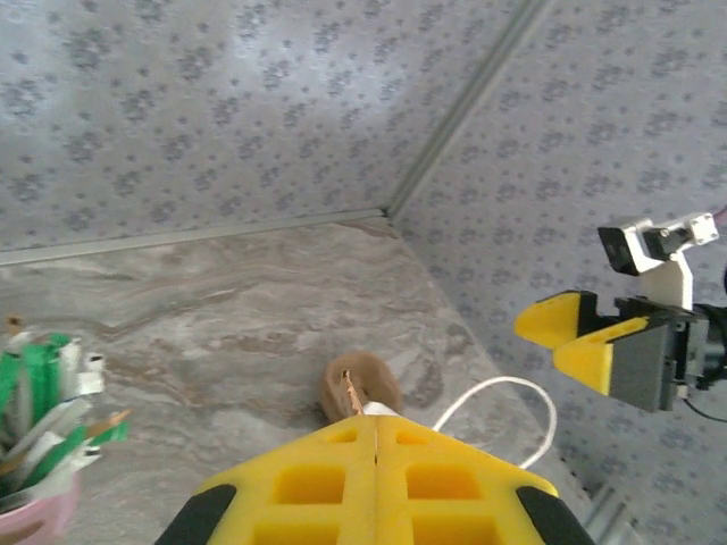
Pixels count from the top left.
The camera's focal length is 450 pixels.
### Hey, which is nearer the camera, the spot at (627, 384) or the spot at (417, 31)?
The spot at (627, 384)

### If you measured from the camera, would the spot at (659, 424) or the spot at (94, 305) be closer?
The spot at (94, 305)

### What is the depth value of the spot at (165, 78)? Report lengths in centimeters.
54 centimeters

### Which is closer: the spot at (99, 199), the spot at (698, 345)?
The spot at (698, 345)

